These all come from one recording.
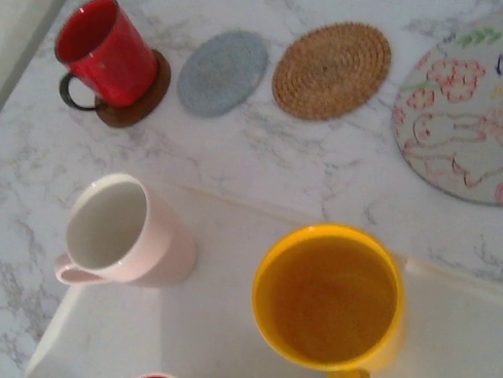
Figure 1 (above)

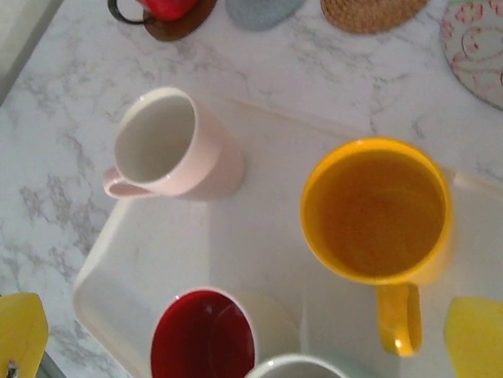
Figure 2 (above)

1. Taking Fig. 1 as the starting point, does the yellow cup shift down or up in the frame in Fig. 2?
up
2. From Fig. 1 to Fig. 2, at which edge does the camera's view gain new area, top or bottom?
bottom
